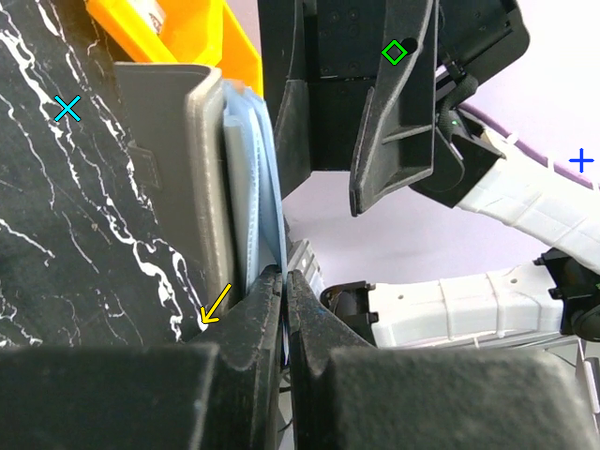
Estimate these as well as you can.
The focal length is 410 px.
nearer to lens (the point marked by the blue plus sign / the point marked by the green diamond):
The point marked by the green diamond.
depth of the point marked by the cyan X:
13.3in.
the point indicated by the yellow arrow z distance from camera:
16.7in.
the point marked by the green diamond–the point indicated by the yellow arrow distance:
13.1in.
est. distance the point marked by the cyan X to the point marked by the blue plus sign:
27.4in.
